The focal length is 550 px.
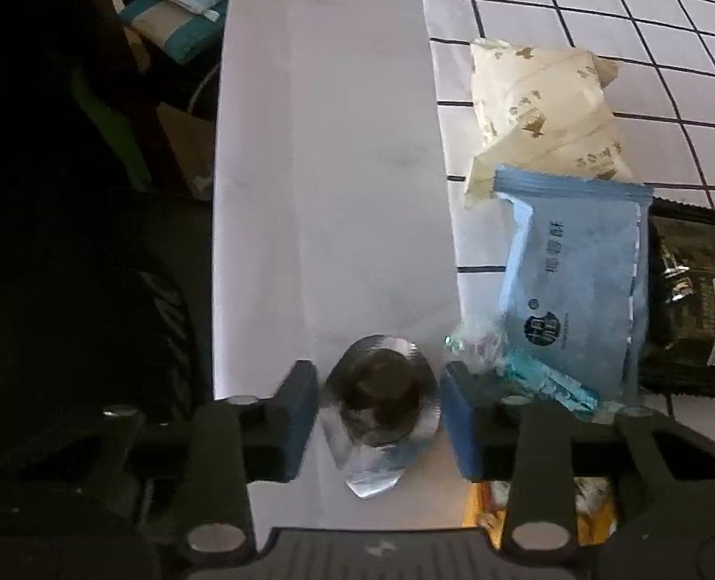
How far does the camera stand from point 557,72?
16.9 centimetres

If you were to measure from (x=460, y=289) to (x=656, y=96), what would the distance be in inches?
5.84

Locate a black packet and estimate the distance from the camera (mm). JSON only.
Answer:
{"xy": [703, 312], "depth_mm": 153}

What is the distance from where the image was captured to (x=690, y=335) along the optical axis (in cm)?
15.3

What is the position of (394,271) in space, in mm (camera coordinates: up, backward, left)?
(6, -190, -13)

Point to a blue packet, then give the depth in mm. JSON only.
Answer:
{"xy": [578, 283], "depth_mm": 166}

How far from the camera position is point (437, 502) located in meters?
0.16

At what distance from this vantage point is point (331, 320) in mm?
183

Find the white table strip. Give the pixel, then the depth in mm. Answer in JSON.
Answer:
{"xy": [327, 83], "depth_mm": 224}

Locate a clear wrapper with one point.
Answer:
(381, 401)

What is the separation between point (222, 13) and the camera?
1.844ft

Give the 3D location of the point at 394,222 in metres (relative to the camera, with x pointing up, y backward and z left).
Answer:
(0.024, -0.198, -0.013)

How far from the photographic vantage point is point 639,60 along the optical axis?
9.33 inches

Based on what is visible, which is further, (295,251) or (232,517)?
(295,251)

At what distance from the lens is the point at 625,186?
16.9 centimetres

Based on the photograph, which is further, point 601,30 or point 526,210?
point 601,30

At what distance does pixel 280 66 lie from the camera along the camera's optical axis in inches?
8.96

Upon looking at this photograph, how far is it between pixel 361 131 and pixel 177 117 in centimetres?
56.9

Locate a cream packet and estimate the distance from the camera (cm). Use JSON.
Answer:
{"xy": [540, 106], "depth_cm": 16.7}

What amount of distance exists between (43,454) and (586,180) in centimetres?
16.9

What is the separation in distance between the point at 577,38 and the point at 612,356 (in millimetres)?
169

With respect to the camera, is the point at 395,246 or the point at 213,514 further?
the point at 395,246
